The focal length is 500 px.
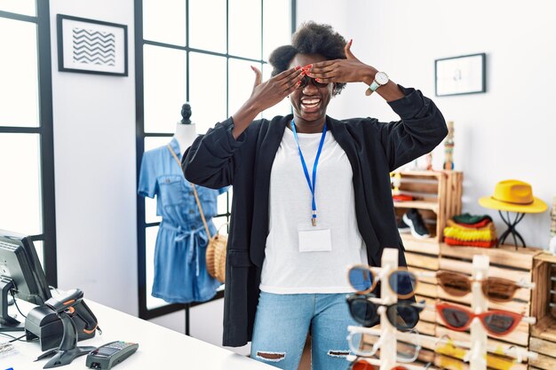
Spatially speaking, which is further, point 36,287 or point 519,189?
point 519,189

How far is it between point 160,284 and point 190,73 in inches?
54.5

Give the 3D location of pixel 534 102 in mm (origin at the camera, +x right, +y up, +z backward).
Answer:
(1600, 516, -3127)

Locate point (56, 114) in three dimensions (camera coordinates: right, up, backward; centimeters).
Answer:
(-110, 35, -248)

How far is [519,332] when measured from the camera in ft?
9.31

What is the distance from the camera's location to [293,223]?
1534 mm

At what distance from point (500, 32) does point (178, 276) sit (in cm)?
253

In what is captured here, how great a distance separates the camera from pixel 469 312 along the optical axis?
0.84 m

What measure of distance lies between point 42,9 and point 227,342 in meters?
1.85

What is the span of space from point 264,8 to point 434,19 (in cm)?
125

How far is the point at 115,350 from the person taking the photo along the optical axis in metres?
1.42

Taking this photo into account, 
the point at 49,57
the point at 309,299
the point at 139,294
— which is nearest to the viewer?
the point at 309,299

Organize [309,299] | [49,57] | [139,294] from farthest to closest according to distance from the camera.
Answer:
[139,294] > [49,57] > [309,299]

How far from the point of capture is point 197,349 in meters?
1.51

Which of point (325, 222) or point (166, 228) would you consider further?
point (166, 228)

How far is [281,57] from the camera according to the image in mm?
1767

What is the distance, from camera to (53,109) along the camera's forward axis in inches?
97.1

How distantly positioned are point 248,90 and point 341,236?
2.35 metres

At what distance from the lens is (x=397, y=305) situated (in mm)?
893

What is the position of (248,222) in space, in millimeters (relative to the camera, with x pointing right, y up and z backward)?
(-94, -118, -1585)

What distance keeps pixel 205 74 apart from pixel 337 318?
2.27 m

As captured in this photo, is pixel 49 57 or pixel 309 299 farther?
pixel 49 57

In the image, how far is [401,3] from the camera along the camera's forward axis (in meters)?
3.79
